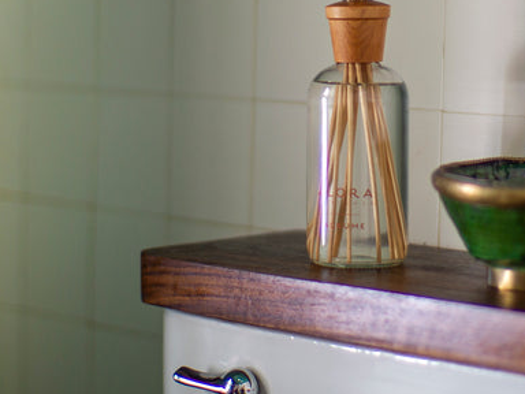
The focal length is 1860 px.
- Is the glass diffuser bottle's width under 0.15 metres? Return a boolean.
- True
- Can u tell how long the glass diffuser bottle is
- 0.20 metres.
